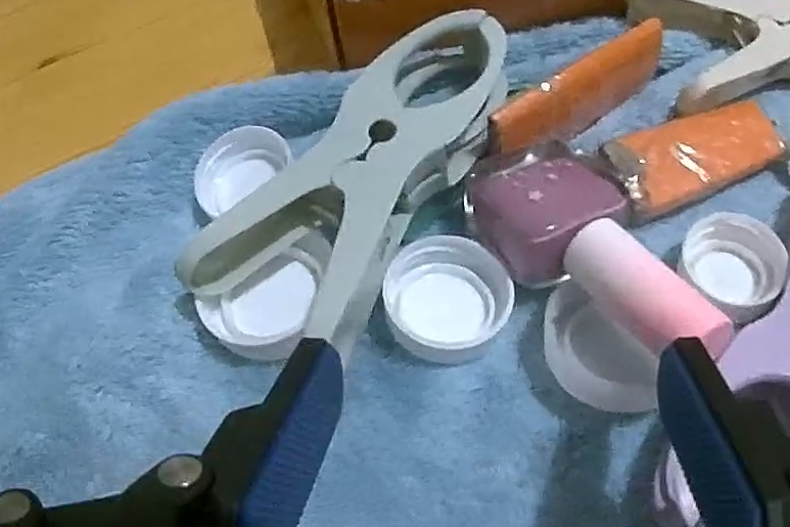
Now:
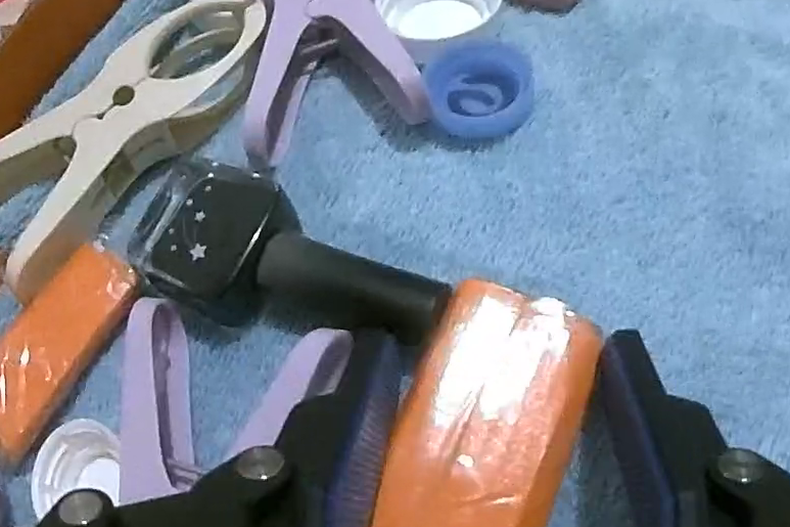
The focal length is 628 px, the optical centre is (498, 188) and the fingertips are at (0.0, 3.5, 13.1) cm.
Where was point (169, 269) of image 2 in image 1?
out of view
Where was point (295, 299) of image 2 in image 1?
out of view
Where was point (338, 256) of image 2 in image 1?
out of view
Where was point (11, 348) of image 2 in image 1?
[669, 136]
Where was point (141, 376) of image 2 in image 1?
out of view
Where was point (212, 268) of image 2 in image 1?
out of view
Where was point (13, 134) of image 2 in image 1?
out of view
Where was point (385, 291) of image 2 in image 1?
out of view
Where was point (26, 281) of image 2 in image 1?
[700, 101]
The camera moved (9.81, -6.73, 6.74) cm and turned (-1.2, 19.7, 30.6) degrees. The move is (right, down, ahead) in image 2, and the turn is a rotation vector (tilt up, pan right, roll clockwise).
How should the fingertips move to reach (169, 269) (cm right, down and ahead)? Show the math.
Same point in image 1: out of view, so can't triangulate
Depth ~ 12.7 cm
Right of the camera ~ -7.4 cm
Down from the camera ~ 1.8 cm
Offset = (right, down, depth) - fingertips = (-7.4, 1.8, 12.7) - (0.0, 3.5, 13.1) = (-7.4, -1.7, -0.4) cm
Between the fingers? no
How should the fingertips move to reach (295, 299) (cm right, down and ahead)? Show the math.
Same point in image 1: out of view, so can't triangulate
Depth ~ 13.0 cm
Right of the camera ~ -4.4 cm
Down from the camera ~ 2.4 cm
Offset = (right, down, depth) - fingertips = (-4.4, 2.4, 13.0) - (0.0, 3.5, 13.1) = (-4.4, -1.1, -0.1) cm
Between the fingers? maybe
